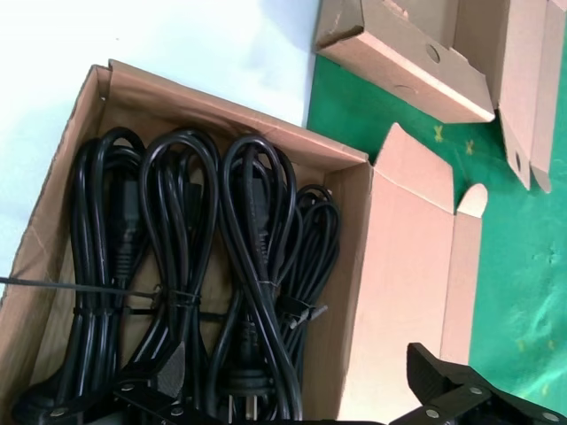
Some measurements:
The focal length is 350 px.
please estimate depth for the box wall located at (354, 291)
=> Approx. 25.2 cm
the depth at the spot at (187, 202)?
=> Approx. 20.2 cm
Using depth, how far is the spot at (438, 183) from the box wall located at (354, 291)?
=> Approx. 15.5 cm
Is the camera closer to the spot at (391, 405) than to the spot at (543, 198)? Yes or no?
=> Yes
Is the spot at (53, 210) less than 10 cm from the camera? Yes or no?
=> No
